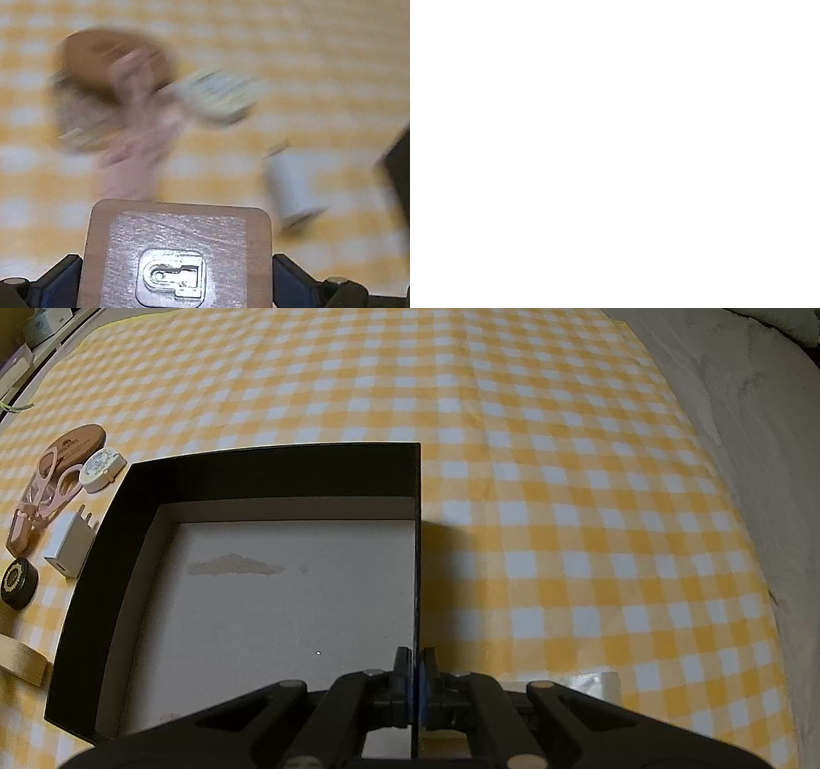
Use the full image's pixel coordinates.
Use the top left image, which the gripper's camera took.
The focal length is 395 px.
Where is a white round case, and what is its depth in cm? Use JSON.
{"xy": [220, 94], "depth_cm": 31.4}
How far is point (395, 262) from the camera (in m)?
0.266
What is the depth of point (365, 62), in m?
0.394
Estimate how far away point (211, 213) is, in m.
0.138
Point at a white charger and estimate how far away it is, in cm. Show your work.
Position in the image: (292, 188)
Edge pixels: (270, 152), (307, 222)
Apparent size = sqrt((307 - 270)^2 + (222 - 152)^2) = 79 px
True size: about 5.4 cm
Depth = focal length * true size / apparent size = 395 * 5.4 / 79 = 27.0 cm
